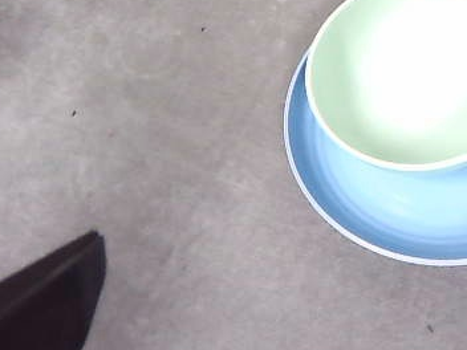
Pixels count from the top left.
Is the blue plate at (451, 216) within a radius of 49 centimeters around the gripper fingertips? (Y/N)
Y
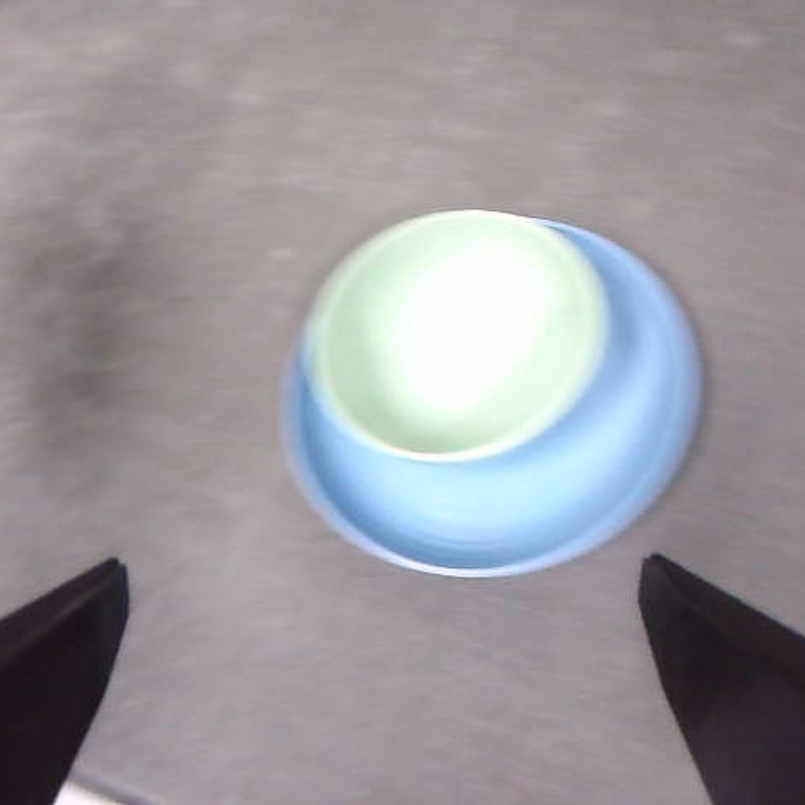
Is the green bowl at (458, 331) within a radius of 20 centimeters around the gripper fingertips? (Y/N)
N
